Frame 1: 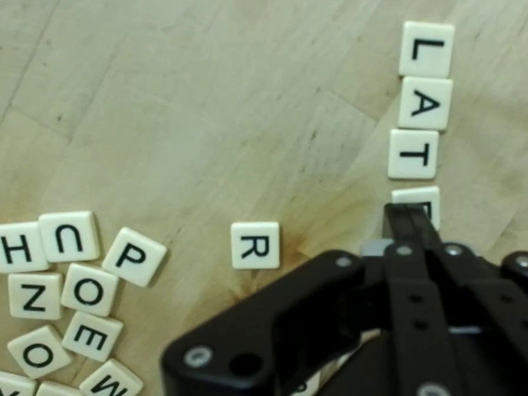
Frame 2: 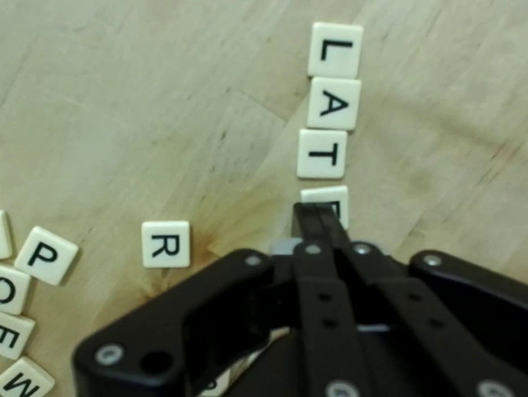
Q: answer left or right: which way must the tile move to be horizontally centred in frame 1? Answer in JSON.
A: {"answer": "right"}
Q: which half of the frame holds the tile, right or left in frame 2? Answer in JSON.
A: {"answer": "left"}
